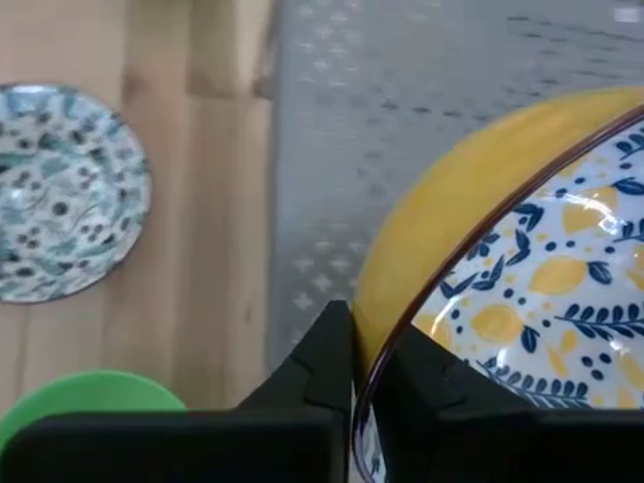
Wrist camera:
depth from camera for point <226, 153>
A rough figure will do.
Approximately 31 cm.
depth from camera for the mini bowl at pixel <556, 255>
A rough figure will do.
Approximately 14 cm.
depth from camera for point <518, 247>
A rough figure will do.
Approximately 13 cm.
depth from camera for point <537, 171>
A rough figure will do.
Approximately 7 cm.
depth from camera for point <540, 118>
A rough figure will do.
Approximately 8 cm.
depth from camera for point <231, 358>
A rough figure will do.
Approximately 30 cm.
